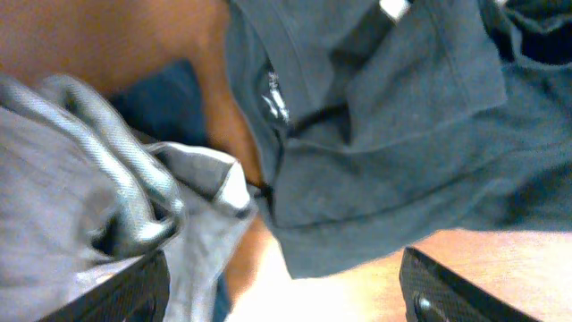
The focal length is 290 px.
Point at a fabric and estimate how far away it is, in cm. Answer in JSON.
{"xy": [406, 112], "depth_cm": 19.8}
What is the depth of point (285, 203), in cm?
23.8
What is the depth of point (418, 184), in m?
0.203
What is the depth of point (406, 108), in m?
0.198
